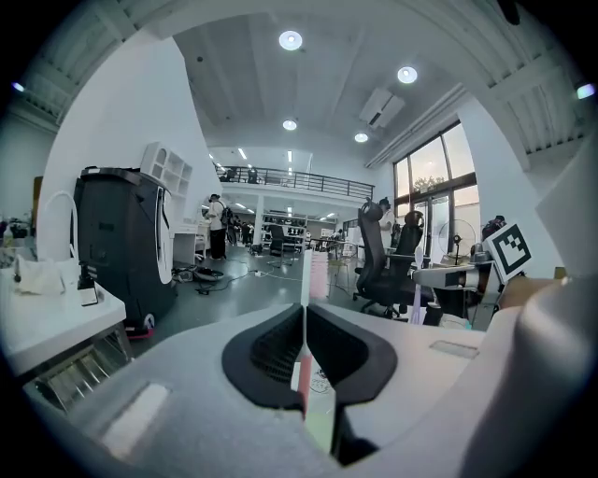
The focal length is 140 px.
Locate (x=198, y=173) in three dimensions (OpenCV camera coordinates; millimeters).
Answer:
(-2266, -1378, 2566)

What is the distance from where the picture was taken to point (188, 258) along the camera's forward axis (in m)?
2.192

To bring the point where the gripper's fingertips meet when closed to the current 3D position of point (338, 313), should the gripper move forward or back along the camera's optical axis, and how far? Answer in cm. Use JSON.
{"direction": "back", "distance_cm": 2.4}

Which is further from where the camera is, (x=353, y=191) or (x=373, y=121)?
(x=353, y=191)

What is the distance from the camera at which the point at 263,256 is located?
13.981 feet

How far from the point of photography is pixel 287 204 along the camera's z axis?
6726 mm

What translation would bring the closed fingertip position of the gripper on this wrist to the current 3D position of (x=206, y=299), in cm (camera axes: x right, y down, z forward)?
(-98.5, 60.8, 112.2)

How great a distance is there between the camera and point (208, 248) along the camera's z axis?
128.83 inches

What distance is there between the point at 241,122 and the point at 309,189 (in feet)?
14.263

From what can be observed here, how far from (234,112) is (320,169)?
4.626 meters

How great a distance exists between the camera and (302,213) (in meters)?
7.431

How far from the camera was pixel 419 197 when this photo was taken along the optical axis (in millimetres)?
3883

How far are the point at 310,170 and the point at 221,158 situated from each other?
4.635m

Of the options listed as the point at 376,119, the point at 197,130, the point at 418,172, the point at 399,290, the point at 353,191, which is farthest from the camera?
the point at 353,191

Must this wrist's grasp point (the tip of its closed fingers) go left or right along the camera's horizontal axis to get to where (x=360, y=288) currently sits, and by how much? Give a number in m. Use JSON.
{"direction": "right", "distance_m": 0.439}

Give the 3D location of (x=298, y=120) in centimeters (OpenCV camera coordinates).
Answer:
(-12.3, -487.2, 502.8)

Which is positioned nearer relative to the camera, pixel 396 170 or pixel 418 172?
pixel 418 172

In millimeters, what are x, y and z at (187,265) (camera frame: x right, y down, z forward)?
(-1963, 520, 2022)

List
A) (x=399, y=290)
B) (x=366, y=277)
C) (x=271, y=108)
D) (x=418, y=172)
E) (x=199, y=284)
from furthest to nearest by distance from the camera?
(x=271, y=108)
(x=418, y=172)
(x=199, y=284)
(x=366, y=277)
(x=399, y=290)

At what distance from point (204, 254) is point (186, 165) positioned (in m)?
1.884

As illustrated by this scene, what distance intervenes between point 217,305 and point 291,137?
21.701ft

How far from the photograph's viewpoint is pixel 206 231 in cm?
285.9

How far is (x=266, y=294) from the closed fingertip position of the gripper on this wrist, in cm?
173.4

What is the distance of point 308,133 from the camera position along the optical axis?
5.474 meters

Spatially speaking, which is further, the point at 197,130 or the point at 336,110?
the point at 336,110

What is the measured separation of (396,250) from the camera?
121.5 centimetres

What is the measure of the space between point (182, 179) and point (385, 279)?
3288 mm
